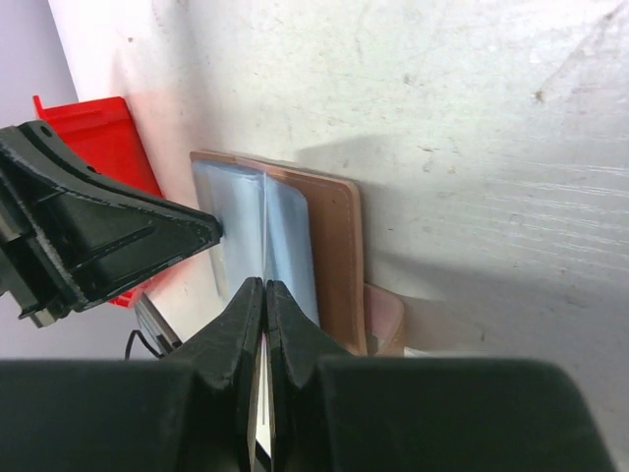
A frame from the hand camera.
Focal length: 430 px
From this vantage point, how far off is pixel column 401, row 156 (centimeters)? Tell me briefly.
Answer: Looks like 13.4 cm.
If I'm looking through this camera, how far away is pixel column 292, row 315 (centimeters)? Tell me briefly.
Answer: Depth: 10.6 cm.
Work out how far pixel column 4, row 217 is from the camera's viewpoint. (Unit: centimeters) Answer in a sentence.
Answer: I'd say 18.9 cm.
Say the depth of pixel column 107, row 105. (Unit: centimeters) Answer in a sentence.
Answer: It's about 38.2 cm away.
Is it the case that pixel column 336, row 86 lies farther from the camera than pixel column 420, row 148?
Answer: yes
Measure pixel column 107, row 105 to pixel column 336, row 86, straight line. (Unit: centimeters) Tell me briefly.
Answer: About 31.7 cm.
Does pixel column 255, row 180 fall at a range of less than 10 cm from the camera?
Answer: no
